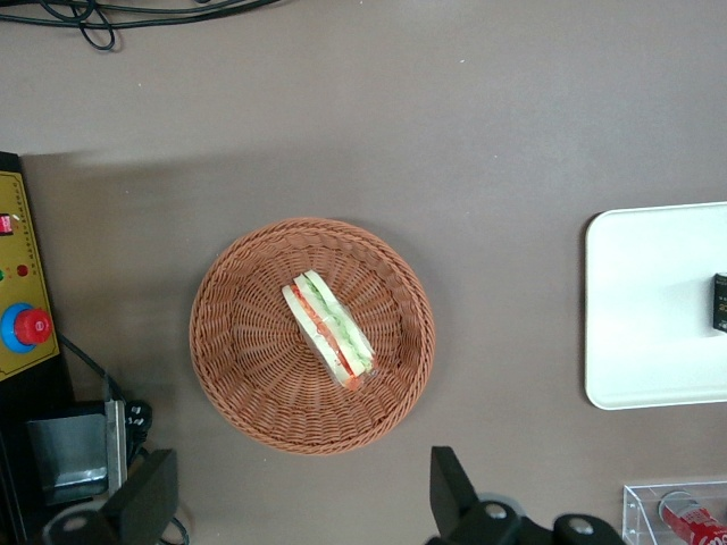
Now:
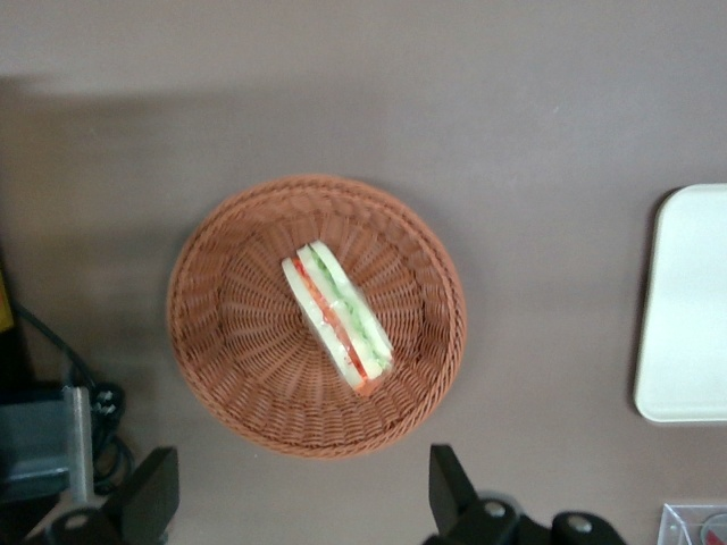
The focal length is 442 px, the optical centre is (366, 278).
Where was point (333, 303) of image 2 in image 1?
[324, 318]
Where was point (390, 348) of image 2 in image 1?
[371, 351]
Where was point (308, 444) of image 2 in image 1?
[309, 442]
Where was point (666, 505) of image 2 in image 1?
[626, 487]
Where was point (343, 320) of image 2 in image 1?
[333, 331]
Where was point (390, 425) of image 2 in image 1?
[377, 421]
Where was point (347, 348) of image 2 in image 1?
[336, 352]
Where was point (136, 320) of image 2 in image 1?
[161, 345]
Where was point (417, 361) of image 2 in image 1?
[398, 367]
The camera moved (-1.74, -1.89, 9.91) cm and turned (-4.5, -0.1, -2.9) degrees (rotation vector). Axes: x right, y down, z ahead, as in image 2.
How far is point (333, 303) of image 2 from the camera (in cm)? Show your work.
Same point in image 1: (324, 318)
Lens distortion: small
With the camera's turn undone = (324, 318) rotated by (4.5, 0.1, 2.9) degrees = (324, 281)
Disparity in y = 281 − 303 = -22 px
Pixels from centre = 281 − 278 = 3 px
Depth = (focal length × move down − pixels from centre × move ahead) ÷ disparity = (442 × (-1.89) − 3 × 9.91) ÷ (-22) = (-835.38 − 29.73) ÷ (-22) = -865.11 ÷ (-22) = 39.3 cm
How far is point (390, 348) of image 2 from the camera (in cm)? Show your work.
Same point in image 1: (371, 351)
Lens distortion: small
With the camera's turn undone = (371, 351) rotated by (4.5, 0.1, 2.9) degrees = (369, 316)
Disparity in y = 316 − 348 = -32 px
Pixels from centre = 316 − 278 = 38 px
Depth = (focal length × move down − pixels from centre × move ahead) ÷ disparity = (442 × (-1.89) − 38 × 9.91) ÷ (-32) = (-835.38 − 376.58) ÷ (-32) = -1211.96 ÷ (-32) = 37.9 cm
